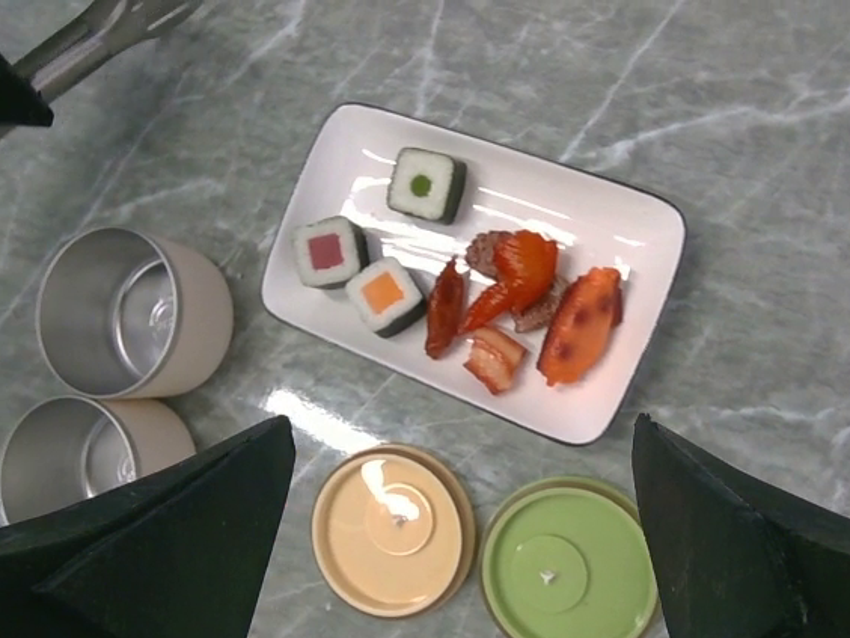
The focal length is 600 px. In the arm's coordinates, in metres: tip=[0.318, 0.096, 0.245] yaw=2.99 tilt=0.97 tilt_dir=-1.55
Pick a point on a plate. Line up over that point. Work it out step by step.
Plate: at (608, 225)
Going straight down, the gripper lands at: (563, 415)
Error right in the image ~ 0.028 m
Error up in the image ~ 0.115 m
Image right, in the arm's axes = (cos(yaw), sin(yaw)) = (cos(2.99), sin(2.99)) = (-0.989, 0.151)
Image up, in the arm's axes = (-sin(yaw), cos(yaw)) = (-0.151, -0.989)
Move = error right * image right + error up * image up = 0.028 * (-0.989, 0.151) + 0.115 * (-0.151, -0.989) = (-0.045, -0.110) m
New position = tip + move = (0.318, 0.096) + (-0.045, -0.110) = (0.273, -0.014) m
Length of the move = sqrt((-0.045)**2 + (-0.110)**2) = 0.119 m
Lined up before moving (within 0.02 m)? 0.119 >= 0.02, so no
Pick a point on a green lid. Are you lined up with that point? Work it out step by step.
Green lid: at (567, 569)
Going straight down, the gripper lands at: (563, 415)
Error right in the image ~ -0.001 m
Error up in the image ~ -0.093 m
Image right, in the arm's axes = (cos(yaw), sin(yaw)) = (cos(2.99), sin(2.99)) = (-0.989, 0.151)
Image up, in the arm's axes = (-sin(yaw), cos(yaw)) = (-0.151, -0.989)
Move = error right * image right + error up * image up = -0.001 * (-0.989, 0.151) + (-0.093) * (-0.151, -0.989) = (0.015, 0.092) m
New position = tip + move = (0.318, 0.096) + (0.015, 0.092) = (0.333, 0.188) m
Length of the move = sqrt(0.015**2 + 0.092**2) = 0.093 m
Lined up (within 0.02 m)? 0.093 >= 0.02, so no
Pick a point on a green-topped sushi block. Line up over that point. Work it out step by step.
Green-topped sushi block: at (427, 187)
Going straight down, the gripper lands at: (563, 415)
Error right in the image ~ -0.081 m
Error up in the image ~ 0.142 m
Image right, in the arm's axes = (cos(yaw), sin(yaw)) = (cos(2.99), sin(2.99)) = (-0.989, 0.151)
Image up, in the arm's axes = (-sin(yaw), cos(yaw)) = (-0.151, -0.989)
Move = error right * image right + error up * image up = -0.081 * (-0.989, 0.151) + 0.142 * (-0.151, -0.989) = (0.059, -0.153) m
New position = tip + move = (0.318, 0.096) + (0.059, -0.153) = (0.377, -0.057) m
Length of the move = sqrt(0.059**2 + (-0.153)**2) = 0.164 m
Lined up before moving (within 0.02 m)? 0.164 >= 0.02, so no
